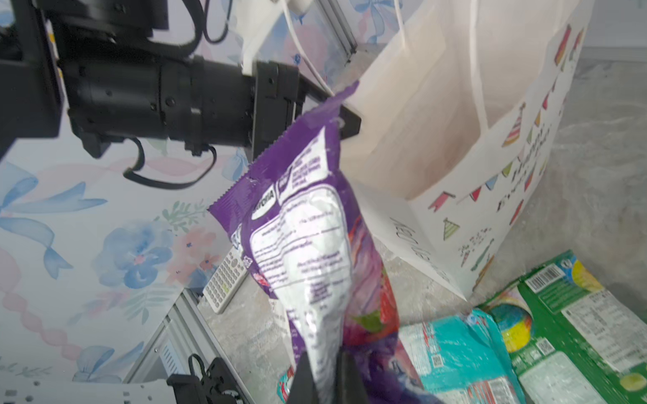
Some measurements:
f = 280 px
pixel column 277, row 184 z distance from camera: 9.7 cm
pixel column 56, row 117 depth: 15.9 cm
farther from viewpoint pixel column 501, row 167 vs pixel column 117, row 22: pixel column 501, row 167
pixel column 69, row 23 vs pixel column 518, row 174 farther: pixel column 518, row 174
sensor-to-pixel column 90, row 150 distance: 19.6 cm
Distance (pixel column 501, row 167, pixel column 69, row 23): 28.1 cm
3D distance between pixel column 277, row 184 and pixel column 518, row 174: 23.5 cm
